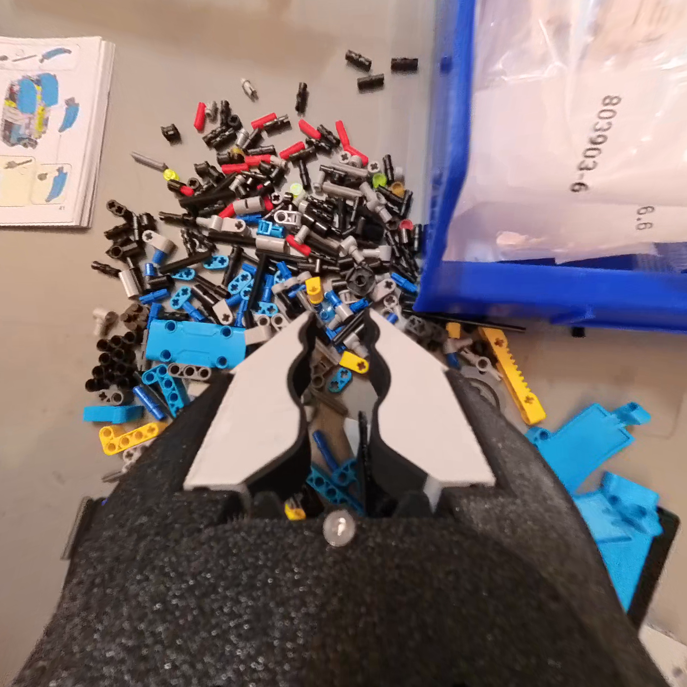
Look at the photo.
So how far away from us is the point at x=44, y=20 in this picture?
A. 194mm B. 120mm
A

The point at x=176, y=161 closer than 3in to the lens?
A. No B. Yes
A

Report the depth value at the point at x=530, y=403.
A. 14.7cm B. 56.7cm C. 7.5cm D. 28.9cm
A

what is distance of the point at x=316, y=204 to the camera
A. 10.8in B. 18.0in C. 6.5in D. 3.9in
C

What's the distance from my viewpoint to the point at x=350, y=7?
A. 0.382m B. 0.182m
B

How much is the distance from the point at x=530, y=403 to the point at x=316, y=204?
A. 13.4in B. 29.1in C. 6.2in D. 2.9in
C

